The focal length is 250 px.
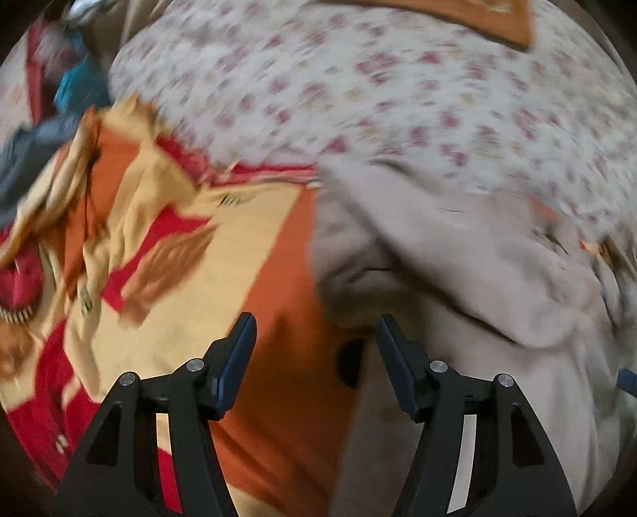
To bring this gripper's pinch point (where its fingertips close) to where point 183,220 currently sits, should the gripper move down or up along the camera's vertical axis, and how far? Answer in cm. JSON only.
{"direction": "up", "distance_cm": 8.5}

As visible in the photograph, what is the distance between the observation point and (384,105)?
28.2 cm

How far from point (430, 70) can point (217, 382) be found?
421 mm

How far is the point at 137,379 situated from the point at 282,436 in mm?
86

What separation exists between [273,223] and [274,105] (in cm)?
20.8

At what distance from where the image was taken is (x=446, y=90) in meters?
0.255

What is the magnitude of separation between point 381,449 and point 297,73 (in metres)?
0.438

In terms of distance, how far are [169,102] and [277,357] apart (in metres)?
0.483

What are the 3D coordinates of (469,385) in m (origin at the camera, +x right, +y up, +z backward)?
(0.053, -0.043, -0.064)

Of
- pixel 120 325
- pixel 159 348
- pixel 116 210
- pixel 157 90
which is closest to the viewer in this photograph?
pixel 159 348

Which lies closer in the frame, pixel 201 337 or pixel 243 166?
pixel 201 337

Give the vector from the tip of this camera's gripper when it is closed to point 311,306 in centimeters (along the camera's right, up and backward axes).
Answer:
(-0.3, 0.2, -4.3)

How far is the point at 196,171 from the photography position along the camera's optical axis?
0.327 meters

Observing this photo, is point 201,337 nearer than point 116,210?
Yes

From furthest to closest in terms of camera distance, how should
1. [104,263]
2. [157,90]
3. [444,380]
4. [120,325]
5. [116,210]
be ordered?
[157,90] → [116,210] → [104,263] → [120,325] → [444,380]

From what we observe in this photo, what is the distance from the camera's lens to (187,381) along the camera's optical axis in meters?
0.065

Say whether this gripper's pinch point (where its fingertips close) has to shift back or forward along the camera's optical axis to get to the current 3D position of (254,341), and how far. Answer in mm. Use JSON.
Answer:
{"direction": "back", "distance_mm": 22}

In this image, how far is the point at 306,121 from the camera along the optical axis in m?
0.311

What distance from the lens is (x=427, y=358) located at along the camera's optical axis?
0.258ft

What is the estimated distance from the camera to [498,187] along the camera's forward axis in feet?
0.905

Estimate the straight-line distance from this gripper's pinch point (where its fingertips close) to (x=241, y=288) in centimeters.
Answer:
7.7

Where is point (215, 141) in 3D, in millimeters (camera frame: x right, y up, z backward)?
(-165, 197, -347)

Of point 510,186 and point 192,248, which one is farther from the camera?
point 510,186

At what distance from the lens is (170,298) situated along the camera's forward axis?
0.536 ft

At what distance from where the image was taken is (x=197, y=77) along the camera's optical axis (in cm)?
31.7

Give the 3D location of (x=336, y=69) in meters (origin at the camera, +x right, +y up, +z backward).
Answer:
(0.031, 0.286, -0.284)

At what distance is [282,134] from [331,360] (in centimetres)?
31.2
